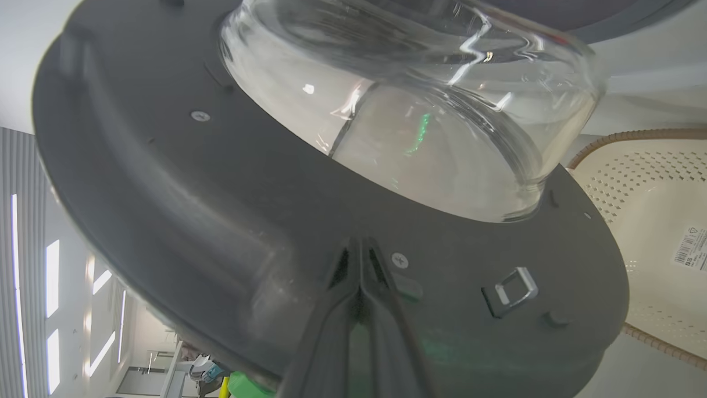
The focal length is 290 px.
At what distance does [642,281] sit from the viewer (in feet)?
1.276

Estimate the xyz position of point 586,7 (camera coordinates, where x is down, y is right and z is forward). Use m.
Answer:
(-0.177, 0.215, 0.253)

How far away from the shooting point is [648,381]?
36.5cm

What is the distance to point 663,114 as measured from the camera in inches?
12.62

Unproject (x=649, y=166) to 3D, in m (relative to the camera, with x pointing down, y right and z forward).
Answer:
(-0.048, 0.435, 0.403)

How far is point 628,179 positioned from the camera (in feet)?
1.385

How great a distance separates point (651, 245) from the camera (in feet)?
1.316

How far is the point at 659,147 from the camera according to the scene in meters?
0.368

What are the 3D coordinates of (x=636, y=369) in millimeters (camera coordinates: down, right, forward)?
(241, 402, 382)

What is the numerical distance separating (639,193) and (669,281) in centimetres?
13.3

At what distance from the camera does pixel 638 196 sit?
42.6 centimetres

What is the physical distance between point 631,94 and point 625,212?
216mm

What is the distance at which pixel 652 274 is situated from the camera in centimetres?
38.8

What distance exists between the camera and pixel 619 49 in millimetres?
262
